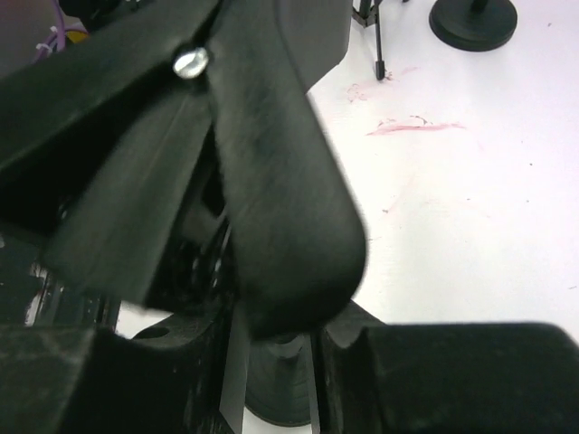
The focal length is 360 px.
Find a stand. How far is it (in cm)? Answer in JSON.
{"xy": [469, 24], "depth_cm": 45.6}
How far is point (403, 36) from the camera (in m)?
0.473
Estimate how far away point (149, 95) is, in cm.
7.5
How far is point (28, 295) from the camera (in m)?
0.355
